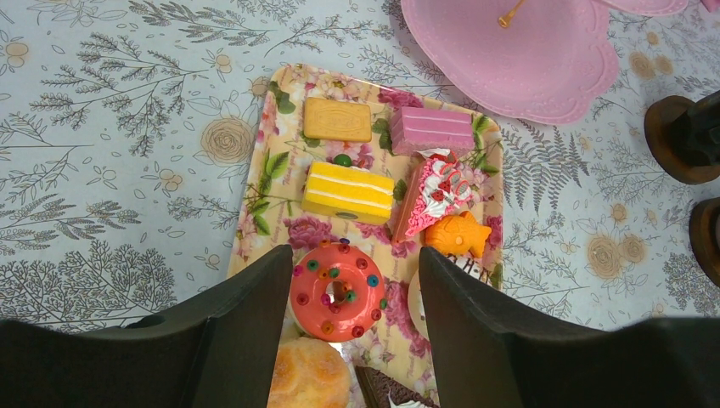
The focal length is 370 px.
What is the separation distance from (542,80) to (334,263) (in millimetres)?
307

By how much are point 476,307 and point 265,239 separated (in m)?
0.210

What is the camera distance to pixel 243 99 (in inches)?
11.62

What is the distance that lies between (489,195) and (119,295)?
297 millimetres

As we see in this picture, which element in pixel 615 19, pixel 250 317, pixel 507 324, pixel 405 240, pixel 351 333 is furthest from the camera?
pixel 615 19

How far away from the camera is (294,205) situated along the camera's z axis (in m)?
0.282

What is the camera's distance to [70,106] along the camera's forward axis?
258 millimetres

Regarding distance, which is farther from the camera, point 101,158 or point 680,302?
point 680,302

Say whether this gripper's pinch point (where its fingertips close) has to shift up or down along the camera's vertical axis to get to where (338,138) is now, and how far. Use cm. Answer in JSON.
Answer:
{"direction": "up", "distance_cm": 7.5}

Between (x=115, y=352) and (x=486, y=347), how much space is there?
0.061 metres

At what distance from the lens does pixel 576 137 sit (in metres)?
0.387

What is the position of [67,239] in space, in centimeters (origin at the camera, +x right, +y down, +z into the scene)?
(-19.4, 2.1, 23.8)

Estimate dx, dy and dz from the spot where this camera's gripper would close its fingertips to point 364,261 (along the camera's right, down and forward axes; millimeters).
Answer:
(4, 18, 102)

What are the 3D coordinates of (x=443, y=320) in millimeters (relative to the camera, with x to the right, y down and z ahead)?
(24, 32, 105)

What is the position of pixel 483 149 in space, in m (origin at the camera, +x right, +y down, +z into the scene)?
(0.115, -0.056, 0.344)

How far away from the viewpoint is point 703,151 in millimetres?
387

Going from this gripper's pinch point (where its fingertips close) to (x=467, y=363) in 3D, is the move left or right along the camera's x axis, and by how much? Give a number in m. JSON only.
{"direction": "right", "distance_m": 0.026}

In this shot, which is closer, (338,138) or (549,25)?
(338,138)

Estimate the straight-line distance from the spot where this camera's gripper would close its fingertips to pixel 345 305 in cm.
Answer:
10.5

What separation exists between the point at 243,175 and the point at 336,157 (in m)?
0.073

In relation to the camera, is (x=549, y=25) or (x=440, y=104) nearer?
(x=440, y=104)

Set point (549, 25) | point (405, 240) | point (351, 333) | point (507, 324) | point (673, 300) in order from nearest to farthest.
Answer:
1. point (507, 324)
2. point (351, 333)
3. point (405, 240)
4. point (673, 300)
5. point (549, 25)

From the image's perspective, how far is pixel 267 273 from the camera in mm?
112

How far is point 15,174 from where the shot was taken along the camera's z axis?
239 millimetres

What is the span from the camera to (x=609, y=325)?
0.339 metres

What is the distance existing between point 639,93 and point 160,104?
51.6cm

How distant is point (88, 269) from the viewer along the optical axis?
0.237 meters
